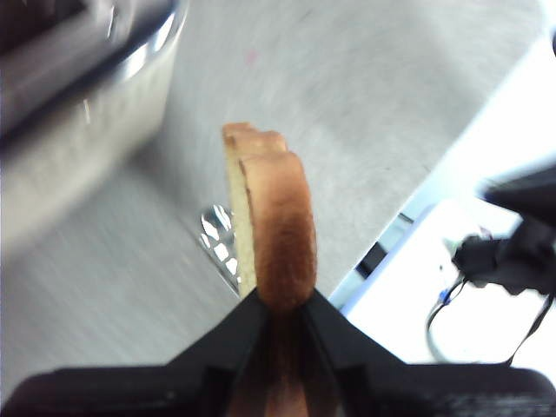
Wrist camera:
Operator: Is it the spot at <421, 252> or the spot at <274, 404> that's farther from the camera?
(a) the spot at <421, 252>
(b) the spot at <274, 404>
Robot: a
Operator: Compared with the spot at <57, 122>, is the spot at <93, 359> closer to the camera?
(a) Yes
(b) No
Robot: b
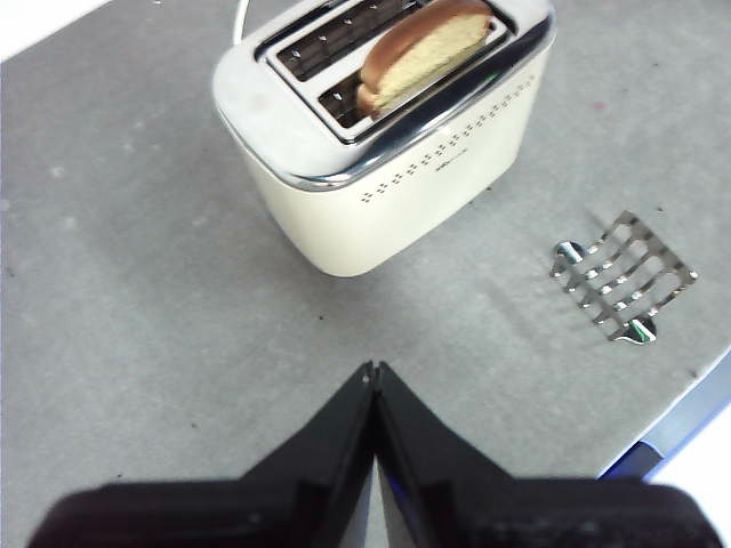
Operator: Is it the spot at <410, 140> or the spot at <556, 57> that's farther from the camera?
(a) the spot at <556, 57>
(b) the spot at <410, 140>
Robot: a
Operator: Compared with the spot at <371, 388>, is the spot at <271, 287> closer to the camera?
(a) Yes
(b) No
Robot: b
